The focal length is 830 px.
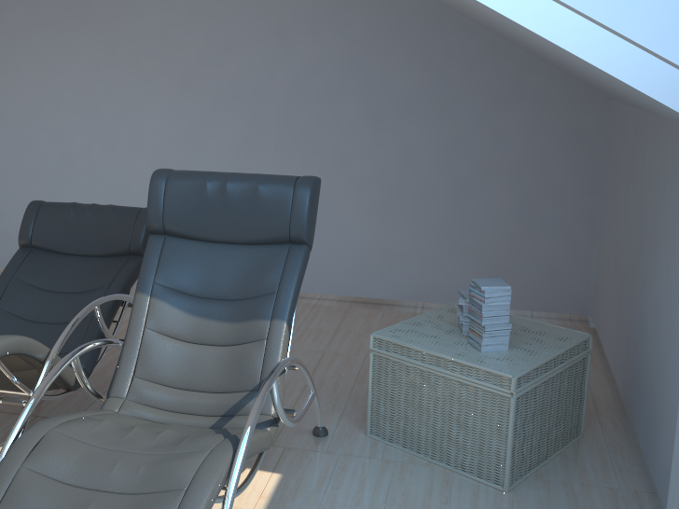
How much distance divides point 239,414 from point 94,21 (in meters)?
3.82

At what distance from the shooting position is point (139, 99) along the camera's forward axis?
595 cm

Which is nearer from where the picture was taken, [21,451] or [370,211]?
[21,451]

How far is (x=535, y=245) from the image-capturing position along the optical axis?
18.7ft

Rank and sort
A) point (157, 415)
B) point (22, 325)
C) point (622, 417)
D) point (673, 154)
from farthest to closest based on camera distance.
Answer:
point (622, 417) > point (22, 325) > point (673, 154) > point (157, 415)

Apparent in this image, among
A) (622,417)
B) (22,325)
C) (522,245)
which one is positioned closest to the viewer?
(22,325)

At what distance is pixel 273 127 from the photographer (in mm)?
5822

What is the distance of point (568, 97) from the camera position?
5435 millimetres

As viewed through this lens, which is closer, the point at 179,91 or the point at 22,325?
the point at 22,325

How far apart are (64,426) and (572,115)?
394 centimetres

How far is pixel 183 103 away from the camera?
5900 mm

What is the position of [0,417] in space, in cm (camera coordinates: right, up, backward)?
(-165, -79, -398)

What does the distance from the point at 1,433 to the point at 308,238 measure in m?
1.75

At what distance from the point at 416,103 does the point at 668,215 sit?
238cm

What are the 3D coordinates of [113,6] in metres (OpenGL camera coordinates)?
(-1.63, 1.79, -5.82)

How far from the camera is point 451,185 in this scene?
5.70 meters

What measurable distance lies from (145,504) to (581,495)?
6.32 feet

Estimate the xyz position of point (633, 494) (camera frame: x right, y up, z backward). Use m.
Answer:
(1.21, -0.99, -3.53)

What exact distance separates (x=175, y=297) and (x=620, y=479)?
2.05m

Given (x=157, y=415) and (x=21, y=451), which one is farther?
(x=157, y=415)

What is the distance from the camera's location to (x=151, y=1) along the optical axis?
5.77m

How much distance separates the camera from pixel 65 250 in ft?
14.0

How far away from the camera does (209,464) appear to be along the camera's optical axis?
250 cm
